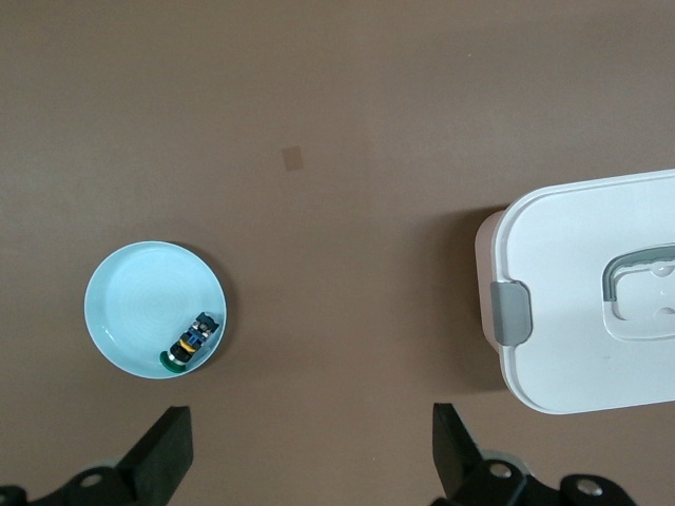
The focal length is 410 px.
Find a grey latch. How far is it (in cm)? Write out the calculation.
Pixel: (512, 313)
Opposite edges: (509, 282), (514, 344)
Span in the image = √((514 − 509)² + (344 − 282)²) = 62 px
Physical span ≈ 6.2 cm
Distance from the camera = focal length × physical span / span in the image = 410 × 6.2 / 62 = 41.0 cm
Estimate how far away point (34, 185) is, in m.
0.53
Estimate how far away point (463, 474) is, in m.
0.11
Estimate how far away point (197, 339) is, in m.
0.52
